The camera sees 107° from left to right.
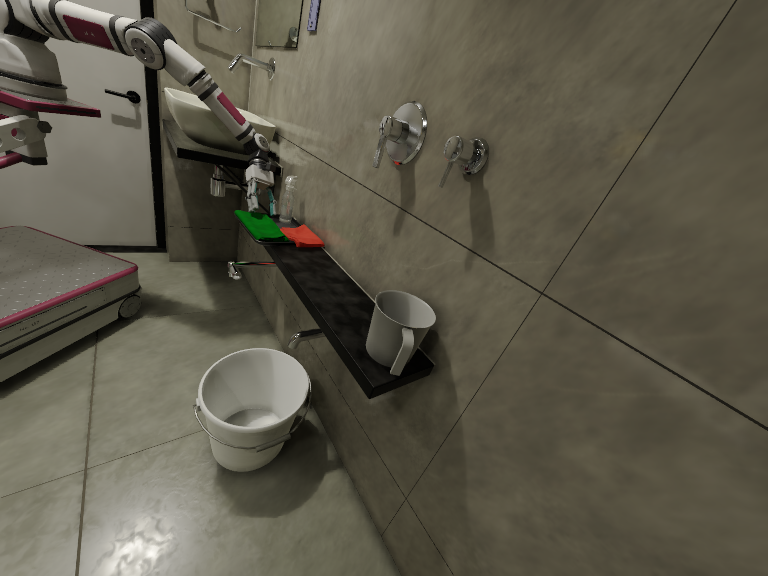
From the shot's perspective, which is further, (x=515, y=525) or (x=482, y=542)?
(x=482, y=542)

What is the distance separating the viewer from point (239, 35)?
132.3 cm

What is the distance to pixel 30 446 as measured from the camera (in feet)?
2.558

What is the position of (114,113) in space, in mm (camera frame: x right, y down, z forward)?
(-1284, -831, 1360)

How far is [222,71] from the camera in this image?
135.6 centimetres

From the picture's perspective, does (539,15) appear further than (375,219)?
No

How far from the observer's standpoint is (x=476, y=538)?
1.916ft

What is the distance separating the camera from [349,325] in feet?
2.171

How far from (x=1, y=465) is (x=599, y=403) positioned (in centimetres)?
135.8

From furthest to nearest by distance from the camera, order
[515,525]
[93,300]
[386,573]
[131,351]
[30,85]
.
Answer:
[131,351], [93,300], [30,85], [386,573], [515,525]

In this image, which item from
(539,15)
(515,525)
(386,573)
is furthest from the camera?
(386,573)

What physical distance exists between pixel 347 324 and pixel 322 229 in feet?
1.468

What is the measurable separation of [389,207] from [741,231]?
56.7cm

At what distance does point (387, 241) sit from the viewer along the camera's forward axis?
2.387 feet

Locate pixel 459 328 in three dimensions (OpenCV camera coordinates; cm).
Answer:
(15.3, 8.2, 57.8)

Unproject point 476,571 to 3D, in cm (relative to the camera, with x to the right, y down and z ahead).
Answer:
(19.1, 58.6, 59.0)

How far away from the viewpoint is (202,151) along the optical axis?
102.8 centimetres

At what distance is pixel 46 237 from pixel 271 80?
112.9 centimetres

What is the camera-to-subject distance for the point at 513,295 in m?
0.488

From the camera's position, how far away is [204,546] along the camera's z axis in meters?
0.718

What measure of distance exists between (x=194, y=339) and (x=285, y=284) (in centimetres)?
46.0

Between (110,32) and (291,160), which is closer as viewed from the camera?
(110,32)

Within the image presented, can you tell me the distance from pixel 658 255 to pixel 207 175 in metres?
1.852
